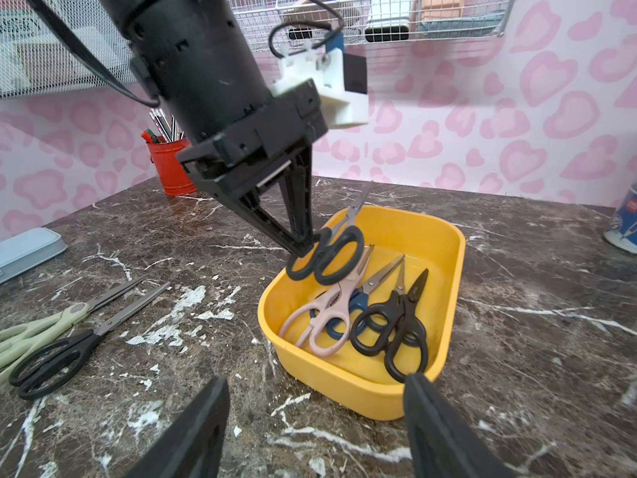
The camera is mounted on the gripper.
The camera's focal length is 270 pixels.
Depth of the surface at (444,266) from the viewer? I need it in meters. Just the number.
0.349
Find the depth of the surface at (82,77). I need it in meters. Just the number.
0.539
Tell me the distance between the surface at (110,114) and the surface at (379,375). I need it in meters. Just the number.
0.841
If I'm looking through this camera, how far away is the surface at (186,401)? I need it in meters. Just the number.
0.245
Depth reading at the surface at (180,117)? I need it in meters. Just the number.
0.145
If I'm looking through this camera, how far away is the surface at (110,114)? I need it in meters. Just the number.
0.676
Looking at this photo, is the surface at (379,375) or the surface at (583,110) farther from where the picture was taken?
surface at (583,110)
